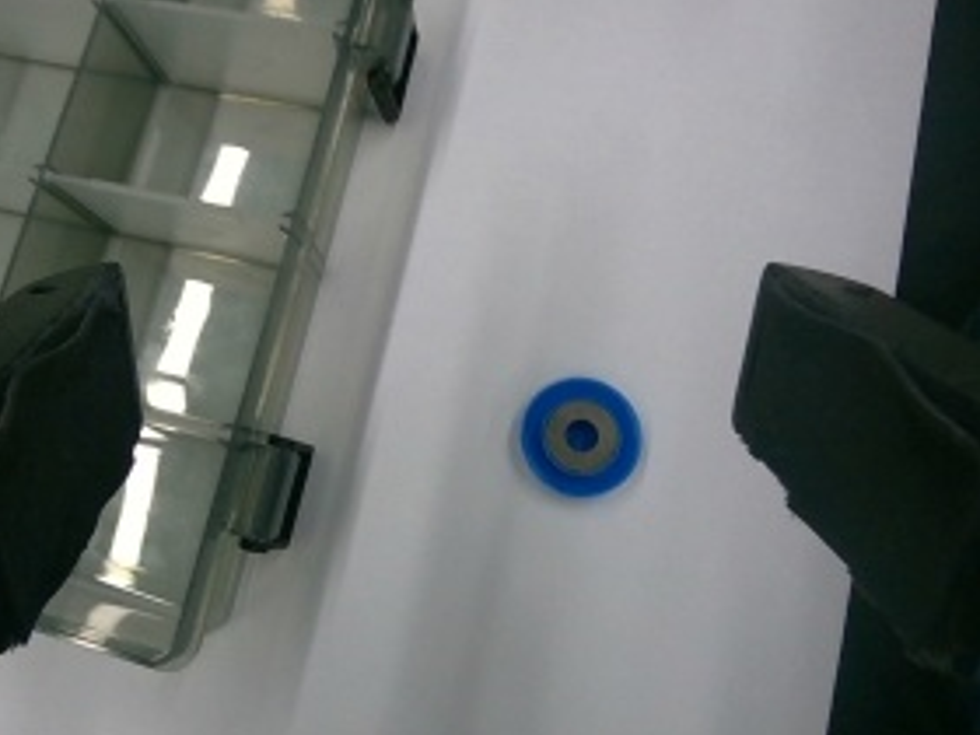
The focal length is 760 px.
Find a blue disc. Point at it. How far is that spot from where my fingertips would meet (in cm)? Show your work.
Where the fingertips would meet: pixel (456, 349), depth ~ 11.2 cm
Blue disc: pixel (582, 425), depth ~ 19.1 cm
Forward = object depth - fingertip depth = 19.1 - 11.2 = 7.9 cm
Right of the fingertips ~ 3.9 cm
Down from the fingertips ~ 2.0 cm
Straight-line distance = sqrt(forward**2 + right**2 + down**2) = sqrt(7.9**2 + 3.9**2 + 2.0**2) = 9.0 cm
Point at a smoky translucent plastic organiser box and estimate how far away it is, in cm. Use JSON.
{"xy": [96, 99], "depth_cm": 19.8}
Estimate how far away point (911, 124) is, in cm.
20.0
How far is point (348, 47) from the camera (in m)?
0.177
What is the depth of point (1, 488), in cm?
6.9
